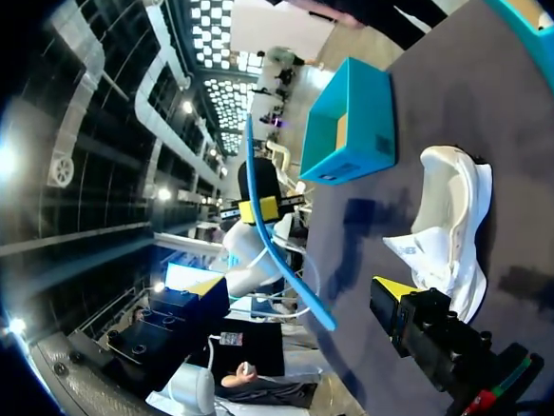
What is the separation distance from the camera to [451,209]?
0.193 meters

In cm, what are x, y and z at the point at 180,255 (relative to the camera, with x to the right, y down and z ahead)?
(-366.5, 175.0, 673.8)

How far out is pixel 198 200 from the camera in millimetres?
7812

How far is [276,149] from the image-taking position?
3100 mm

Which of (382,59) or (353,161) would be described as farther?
(382,59)

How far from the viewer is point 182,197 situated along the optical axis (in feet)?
24.469

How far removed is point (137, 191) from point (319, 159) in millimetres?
6695

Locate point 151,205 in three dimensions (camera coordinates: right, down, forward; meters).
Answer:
(-4.589, -0.098, 6.260)

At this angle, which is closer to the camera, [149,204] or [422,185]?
[422,185]

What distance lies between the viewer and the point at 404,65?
1.163 ft

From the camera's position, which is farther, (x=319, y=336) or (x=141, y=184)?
(x=141, y=184)

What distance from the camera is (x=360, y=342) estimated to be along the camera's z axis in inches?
15.84

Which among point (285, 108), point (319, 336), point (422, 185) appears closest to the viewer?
point (422, 185)

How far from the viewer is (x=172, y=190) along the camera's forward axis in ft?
23.304

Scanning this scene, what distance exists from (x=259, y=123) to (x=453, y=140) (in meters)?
7.701

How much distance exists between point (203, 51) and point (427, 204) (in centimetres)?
785.3

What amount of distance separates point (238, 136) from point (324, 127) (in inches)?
302.70

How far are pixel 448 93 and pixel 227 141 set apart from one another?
8306 mm

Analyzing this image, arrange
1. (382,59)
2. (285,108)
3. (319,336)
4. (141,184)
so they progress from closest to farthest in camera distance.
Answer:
1. (319,336)
2. (382,59)
3. (141,184)
4. (285,108)

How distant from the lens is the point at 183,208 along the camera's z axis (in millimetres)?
7522

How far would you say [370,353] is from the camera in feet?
1.158

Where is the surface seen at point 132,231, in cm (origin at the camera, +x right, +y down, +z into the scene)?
(-483.8, 77.3, 535.4)

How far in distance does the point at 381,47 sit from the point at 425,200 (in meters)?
2.600
